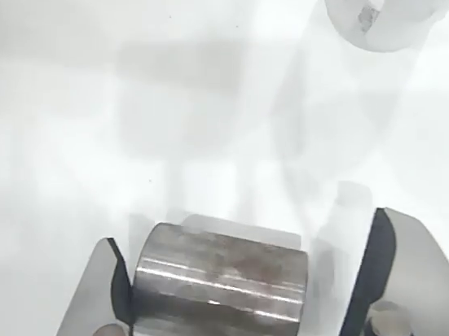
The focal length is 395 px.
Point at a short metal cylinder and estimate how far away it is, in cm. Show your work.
Location: (220, 294)
Edges: (134, 273), (302, 309)
Apparent size = sqrt((302 - 134)**2 + (309 - 273)**2) = 172 px
Real size ~ 4.9 cm
Distance from the camera = focal length * real size / apparent size = 395 * 4.9 / 172 = 11.3 cm
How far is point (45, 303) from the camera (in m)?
0.160
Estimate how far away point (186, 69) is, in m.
0.142
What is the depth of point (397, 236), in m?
0.104
